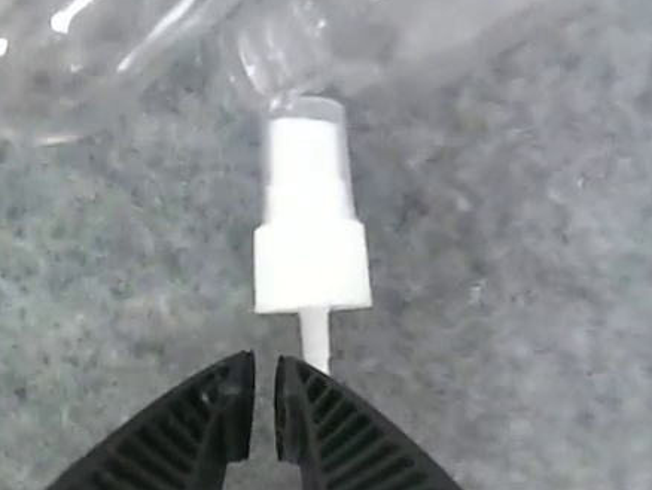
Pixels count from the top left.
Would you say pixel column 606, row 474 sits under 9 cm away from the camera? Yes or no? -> No
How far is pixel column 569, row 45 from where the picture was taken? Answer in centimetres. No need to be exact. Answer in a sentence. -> In this image, the depth of pixel column 569, row 45 is roughly 18 cm.
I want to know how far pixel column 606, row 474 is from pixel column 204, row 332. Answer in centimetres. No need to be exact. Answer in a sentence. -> The actual distance between pixel column 606, row 474 and pixel column 204, row 332 is close to 11 cm.
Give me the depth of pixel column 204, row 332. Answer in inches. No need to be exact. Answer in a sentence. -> The range from the camera to pixel column 204, row 332 is 6 in.
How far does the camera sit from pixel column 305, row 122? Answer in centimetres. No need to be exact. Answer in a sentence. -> In this image, the depth of pixel column 305, row 122 is roughly 14 cm.
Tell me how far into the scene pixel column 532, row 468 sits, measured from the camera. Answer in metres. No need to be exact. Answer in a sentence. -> The distance from the camera to pixel column 532, row 468 is 0.17 m.
